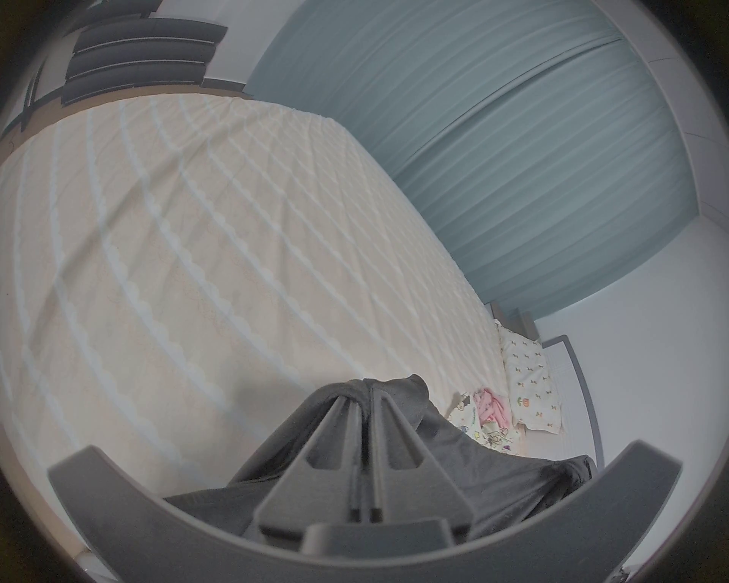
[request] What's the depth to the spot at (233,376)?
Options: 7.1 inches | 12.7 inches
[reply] 7.1 inches
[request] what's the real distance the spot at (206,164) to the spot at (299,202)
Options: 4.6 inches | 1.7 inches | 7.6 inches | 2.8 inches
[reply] 7.6 inches
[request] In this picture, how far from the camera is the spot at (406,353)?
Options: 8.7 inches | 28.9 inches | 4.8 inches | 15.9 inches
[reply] 15.9 inches
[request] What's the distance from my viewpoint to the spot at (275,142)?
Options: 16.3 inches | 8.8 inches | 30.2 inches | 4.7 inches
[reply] 16.3 inches
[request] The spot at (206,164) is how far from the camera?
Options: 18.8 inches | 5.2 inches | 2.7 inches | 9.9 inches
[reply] 9.9 inches
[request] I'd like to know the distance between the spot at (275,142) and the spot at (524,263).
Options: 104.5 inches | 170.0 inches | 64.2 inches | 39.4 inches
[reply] 64.2 inches
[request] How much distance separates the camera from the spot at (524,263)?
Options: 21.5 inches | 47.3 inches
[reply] 47.3 inches
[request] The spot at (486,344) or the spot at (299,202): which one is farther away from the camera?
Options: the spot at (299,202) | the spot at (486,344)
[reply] the spot at (486,344)
